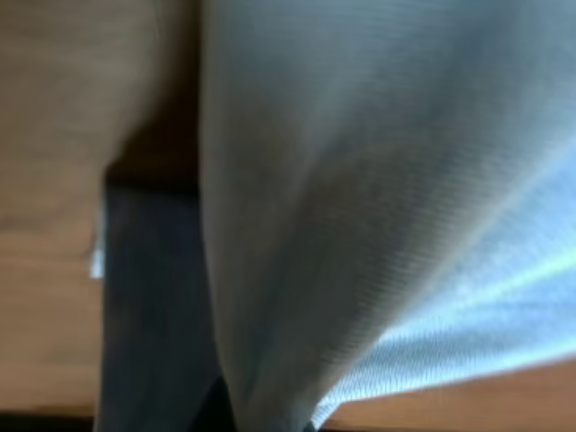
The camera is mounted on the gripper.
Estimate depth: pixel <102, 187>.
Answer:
Roughly 14.4 centimeters.
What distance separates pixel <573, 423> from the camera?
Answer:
Roughly 36.2 centimeters.
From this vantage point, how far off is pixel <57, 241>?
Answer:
Roughly 16.4 centimeters.
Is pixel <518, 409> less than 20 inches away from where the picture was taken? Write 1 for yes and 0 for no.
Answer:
1
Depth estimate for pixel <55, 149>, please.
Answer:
Roughly 13.2 centimeters.
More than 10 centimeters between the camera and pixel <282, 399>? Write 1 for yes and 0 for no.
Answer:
0
